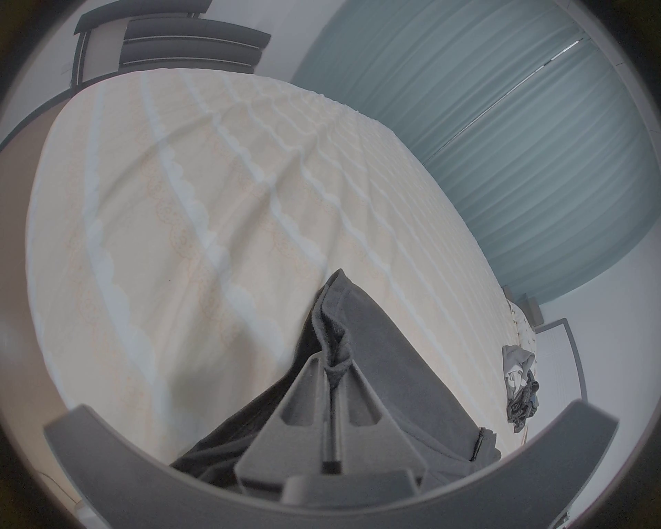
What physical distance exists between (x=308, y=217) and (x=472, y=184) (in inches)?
60.87

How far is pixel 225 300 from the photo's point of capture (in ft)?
0.335

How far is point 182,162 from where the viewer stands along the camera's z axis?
0.383 feet

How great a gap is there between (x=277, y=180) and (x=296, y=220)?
48mm

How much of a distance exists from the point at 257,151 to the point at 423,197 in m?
0.531

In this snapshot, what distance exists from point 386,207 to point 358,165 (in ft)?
0.336

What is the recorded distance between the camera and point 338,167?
10.29 inches

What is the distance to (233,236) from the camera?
120 millimetres

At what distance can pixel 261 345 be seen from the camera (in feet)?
0.339

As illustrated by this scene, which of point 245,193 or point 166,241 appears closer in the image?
point 166,241

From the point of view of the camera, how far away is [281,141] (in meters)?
0.210

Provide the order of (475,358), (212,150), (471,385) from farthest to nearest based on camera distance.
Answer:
1. (475,358)
2. (471,385)
3. (212,150)

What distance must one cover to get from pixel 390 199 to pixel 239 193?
11.07 inches

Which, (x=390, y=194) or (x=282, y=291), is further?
(x=390, y=194)

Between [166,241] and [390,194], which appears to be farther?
[390,194]

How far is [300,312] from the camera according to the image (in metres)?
0.129

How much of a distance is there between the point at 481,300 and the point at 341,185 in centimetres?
57.8

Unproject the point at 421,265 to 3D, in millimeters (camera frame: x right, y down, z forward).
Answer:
(155, 3, 280)

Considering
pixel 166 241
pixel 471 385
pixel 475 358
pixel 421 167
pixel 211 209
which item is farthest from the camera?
pixel 421 167

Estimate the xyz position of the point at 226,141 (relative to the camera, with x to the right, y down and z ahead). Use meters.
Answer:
(-0.113, -0.135, 0.156)

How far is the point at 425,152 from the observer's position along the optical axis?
3.822ft

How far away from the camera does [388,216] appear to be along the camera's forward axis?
285 mm

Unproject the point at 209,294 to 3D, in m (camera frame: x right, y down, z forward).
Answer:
(-0.074, 0.019, 0.097)
